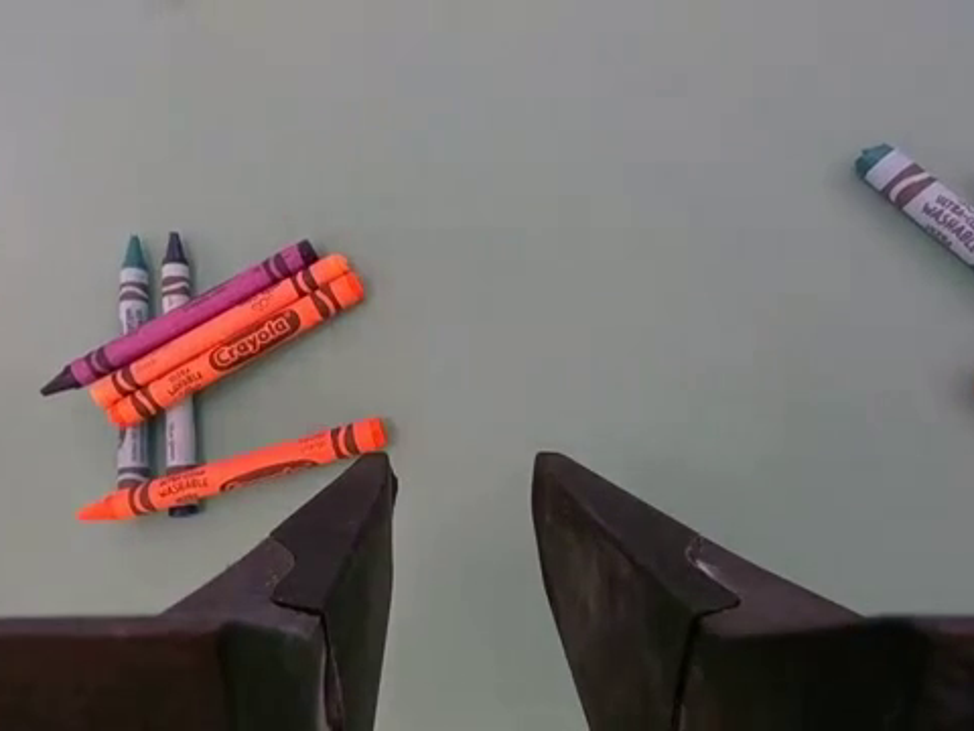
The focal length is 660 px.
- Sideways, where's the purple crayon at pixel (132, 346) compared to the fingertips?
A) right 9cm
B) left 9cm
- B)
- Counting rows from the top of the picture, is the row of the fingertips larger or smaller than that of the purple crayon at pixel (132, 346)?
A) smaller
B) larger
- B)
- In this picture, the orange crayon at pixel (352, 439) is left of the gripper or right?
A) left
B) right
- A)
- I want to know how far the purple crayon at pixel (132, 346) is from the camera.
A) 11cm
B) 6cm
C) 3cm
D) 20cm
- D)
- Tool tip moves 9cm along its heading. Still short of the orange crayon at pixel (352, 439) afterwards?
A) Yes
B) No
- B)
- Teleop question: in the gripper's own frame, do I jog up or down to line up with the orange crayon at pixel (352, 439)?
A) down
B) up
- A)
